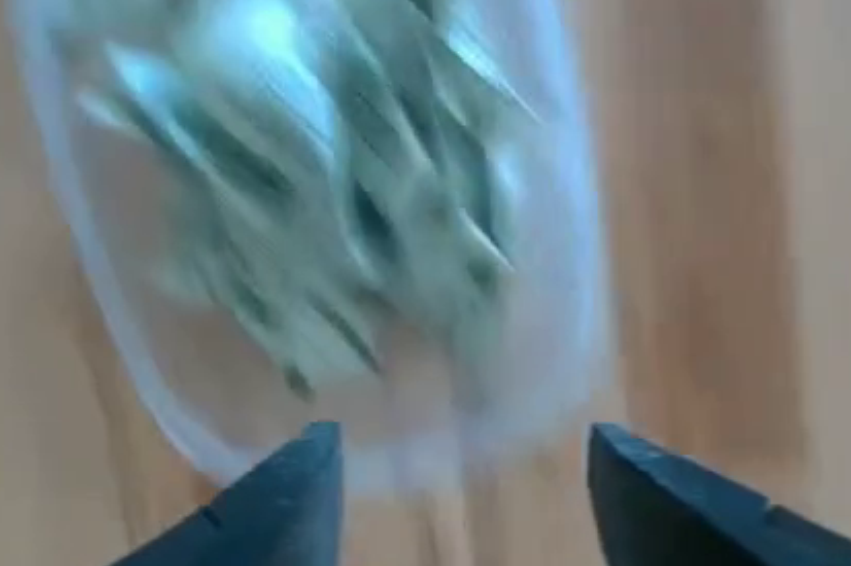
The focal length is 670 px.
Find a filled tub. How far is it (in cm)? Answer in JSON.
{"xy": [565, 268], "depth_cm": 16.6}
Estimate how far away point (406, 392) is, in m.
0.173
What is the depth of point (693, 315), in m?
0.165
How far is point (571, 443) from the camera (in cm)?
17.0
